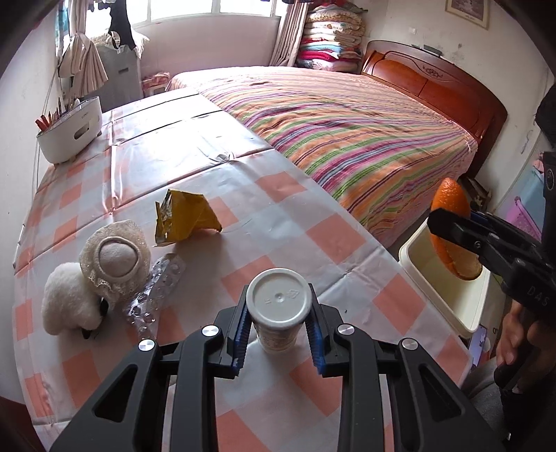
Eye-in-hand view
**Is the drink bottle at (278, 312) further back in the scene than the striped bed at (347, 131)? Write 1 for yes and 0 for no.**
0

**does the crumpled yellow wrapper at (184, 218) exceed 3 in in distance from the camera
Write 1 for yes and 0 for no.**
1

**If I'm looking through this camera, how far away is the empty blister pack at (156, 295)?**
16.6 cm.

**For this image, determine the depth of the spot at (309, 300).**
9.1 cm.

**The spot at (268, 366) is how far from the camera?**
The camera is 15.7 cm from the spot at (268, 366).

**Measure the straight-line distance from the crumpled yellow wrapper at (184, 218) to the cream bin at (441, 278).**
Looks like 49.5 cm.

